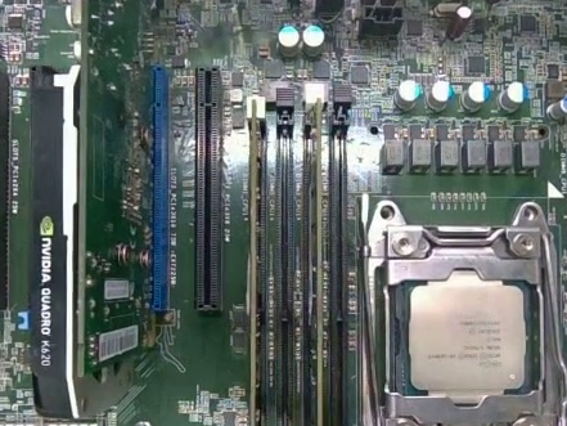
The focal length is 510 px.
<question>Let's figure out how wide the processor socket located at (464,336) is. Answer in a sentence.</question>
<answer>A grasp on the processor socket located at (464,336) requires a jaw opening of about 4.4 centimeters.</answer>
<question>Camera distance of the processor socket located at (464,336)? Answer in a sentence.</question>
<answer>Along the camera's viewing axis, the processor socket located at (464,336) is 18.8 centimeters out.</answer>
